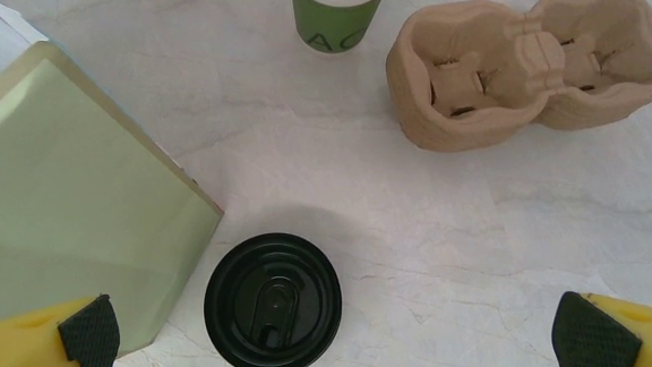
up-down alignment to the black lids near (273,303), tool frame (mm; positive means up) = -155
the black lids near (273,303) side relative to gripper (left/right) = left
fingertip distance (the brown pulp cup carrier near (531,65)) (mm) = 294
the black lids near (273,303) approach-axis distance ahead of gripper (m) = 0.159
